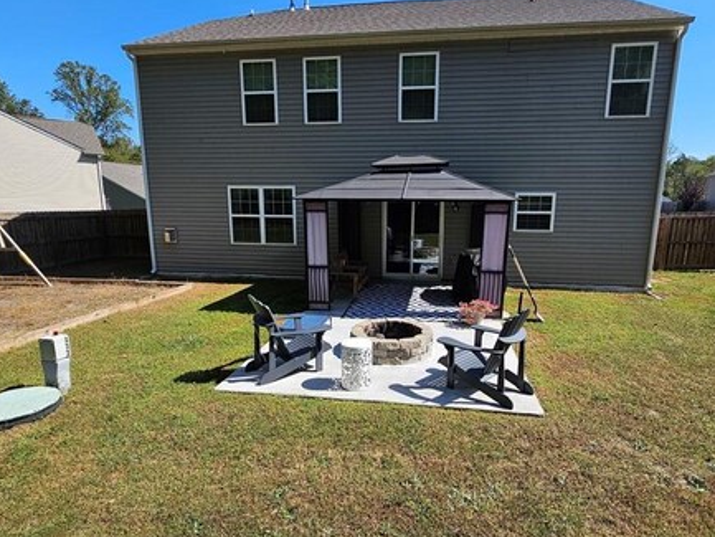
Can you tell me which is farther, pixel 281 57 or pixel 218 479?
pixel 281 57

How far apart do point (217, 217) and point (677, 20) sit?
37.3 ft

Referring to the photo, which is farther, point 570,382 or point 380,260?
point 380,260

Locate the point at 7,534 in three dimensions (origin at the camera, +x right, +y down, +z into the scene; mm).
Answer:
(-2323, 1778, 2929)

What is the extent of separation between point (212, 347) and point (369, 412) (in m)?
2.99

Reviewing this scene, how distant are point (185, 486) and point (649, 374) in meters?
5.47

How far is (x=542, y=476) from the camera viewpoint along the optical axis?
11.0 feet

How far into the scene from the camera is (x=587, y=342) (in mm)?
6406

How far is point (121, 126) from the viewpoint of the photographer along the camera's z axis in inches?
2257

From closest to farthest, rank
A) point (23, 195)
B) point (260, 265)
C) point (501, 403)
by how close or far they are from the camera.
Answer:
point (501, 403)
point (260, 265)
point (23, 195)

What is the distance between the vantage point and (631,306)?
8.42 m

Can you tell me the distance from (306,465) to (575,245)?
885 centimetres

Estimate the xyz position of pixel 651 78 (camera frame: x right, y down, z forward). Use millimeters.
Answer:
(6478, -4163, 9105)

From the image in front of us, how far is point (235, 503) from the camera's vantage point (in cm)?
316

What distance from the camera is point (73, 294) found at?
10.0 meters

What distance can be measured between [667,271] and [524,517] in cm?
1288

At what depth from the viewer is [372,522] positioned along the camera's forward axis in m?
2.92

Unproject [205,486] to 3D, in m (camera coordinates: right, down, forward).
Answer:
(-1.18, 1.71, 3.35)

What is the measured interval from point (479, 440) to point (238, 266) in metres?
9.22

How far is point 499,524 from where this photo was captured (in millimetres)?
2860

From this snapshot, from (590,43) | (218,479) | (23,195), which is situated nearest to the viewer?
(218,479)

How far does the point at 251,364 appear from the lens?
560 cm

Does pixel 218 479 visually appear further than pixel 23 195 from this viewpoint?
No
